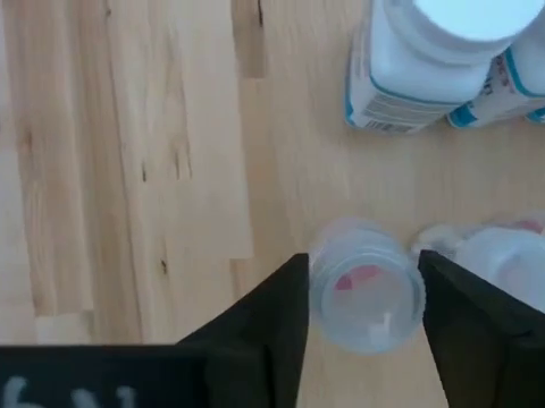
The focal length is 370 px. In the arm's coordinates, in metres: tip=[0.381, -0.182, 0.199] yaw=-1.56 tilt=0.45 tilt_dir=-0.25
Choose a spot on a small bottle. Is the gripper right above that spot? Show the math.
Small bottle: pixel (508, 255)
Going straight down, the gripper lands at: (358, 268)
Gap right in the image ≈ 0.047 m
Gap up in the image ≈ 0.003 m
Image right, in the arm's axes = (cos(yaw), sin(yaw)) = (cos(-1.56), sin(-1.56)) = (0.011, -1.000)
Image up, in the arm's axes = (-sin(yaw), cos(yaw)) = (1.000, 0.011)
Move = gap right × image right + gap up × image up = 0.047 × (0.011, -1.000) + 0.003 × (1.000, 0.011) = (0.004, -0.047) m
Goal = tip + move = (0.381, -0.182) + (0.004, -0.047) = (0.385, -0.229) m
Length of the move = √(0.004² + (-0.047)²) = 0.047 m
Lined up (within 0.02 m)? 0.047 ≥ 0.02, so no
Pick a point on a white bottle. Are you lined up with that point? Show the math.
White bottle: pixel (427, 41)
Going straight down, the gripper lands at: (358, 268)
Gap right in the image ≈ 0.014 m
Gap up in the image ≈ 0.059 m
Image right, in the arm's axes = (cos(yaw), sin(yaw)) = (cos(-1.56), sin(-1.56)) = (0.011, -1.000)
Image up, in the arm's axes = (-sin(yaw), cos(yaw)) = (1.000, 0.011)
Move = gap right × image right + gap up × image up = 0.014 × (0.011, -1.000) + 0.059 × (1.000, 0.011) = (0.059, -0.013) m
Goal = tip + move = (0.381, -0.182) + (0.059, -0.013) = (0.440, -0.195) m
Length of the move = √(0.059² + (-0.013)²) = 0.060 m
Lined up (within 0.02 m)? 0.060 ≥ 0.02, so no
